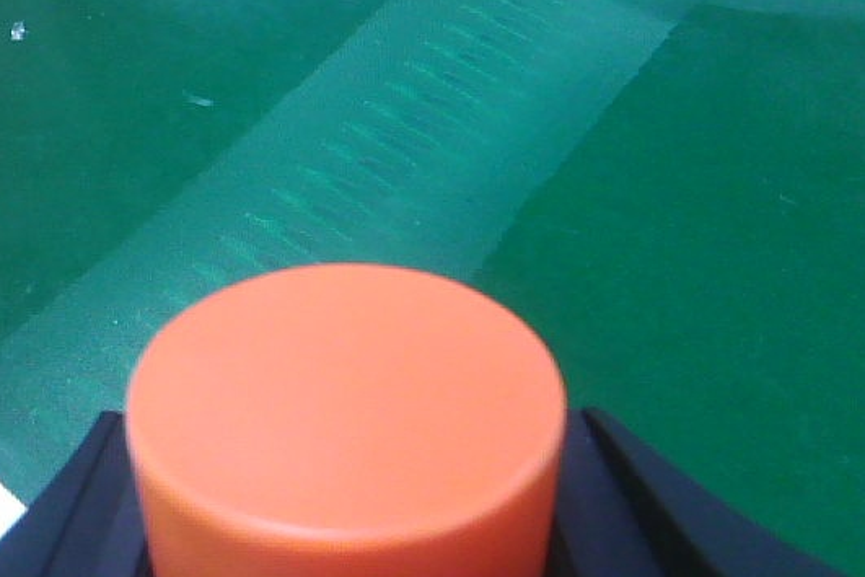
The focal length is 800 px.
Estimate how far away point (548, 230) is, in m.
0.376
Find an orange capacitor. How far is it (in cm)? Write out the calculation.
Location: (346, 427)
Opposite edges: (136, 467), (556, 467)
Size in pixels = 556 - 136 = 420 px
Real size ≈ 4.3 cm
Distance = focal length × real size / size in pixels = 800 × 4.3 / 420 = 8.2 cm
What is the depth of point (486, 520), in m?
0.077
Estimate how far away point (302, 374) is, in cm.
9.2
